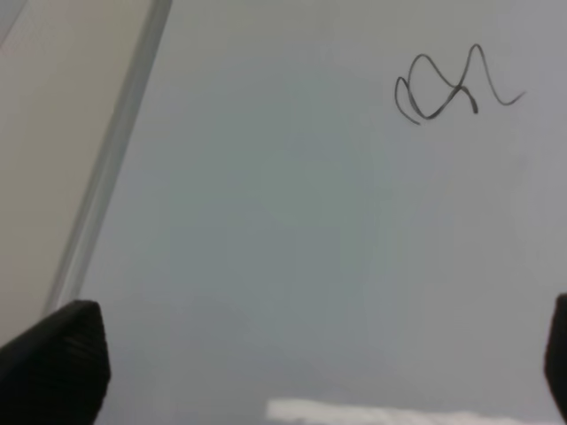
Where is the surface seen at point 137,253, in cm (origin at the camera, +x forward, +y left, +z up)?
(35.1, 9.8, -2.5)

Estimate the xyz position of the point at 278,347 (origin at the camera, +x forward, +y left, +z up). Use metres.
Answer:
(0.320, 0.006, -0.078)

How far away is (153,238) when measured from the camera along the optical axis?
1.171ft

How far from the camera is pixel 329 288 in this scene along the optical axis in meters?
0.34

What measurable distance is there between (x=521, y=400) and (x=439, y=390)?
45 millimetres

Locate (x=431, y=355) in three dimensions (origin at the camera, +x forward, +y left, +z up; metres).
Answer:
(0.318, -0.084, -0.082)

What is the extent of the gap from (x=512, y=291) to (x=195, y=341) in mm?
198

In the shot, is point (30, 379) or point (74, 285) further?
point (74, 285)

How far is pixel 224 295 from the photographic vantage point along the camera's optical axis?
1.104ft

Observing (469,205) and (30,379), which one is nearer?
(30,379)

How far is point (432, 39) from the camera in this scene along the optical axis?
1.480 feet

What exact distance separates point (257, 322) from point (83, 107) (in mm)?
219

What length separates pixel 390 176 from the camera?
38.1 cm

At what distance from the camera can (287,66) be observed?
43.4 centimetres

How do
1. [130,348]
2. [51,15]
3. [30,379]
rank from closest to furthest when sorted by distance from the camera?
[30,379]
[130,348]
[51,15]

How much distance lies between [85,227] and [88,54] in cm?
16.3

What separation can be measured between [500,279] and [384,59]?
20.1 centimetres

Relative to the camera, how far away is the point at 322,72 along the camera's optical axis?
0.43 metres

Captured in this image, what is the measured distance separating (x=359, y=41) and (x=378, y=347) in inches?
10.16

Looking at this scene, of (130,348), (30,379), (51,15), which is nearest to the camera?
(30,379)

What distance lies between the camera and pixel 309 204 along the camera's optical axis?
0.37 m

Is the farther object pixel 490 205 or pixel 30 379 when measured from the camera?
pixel 490 205

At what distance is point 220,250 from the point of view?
35.3 centimetres
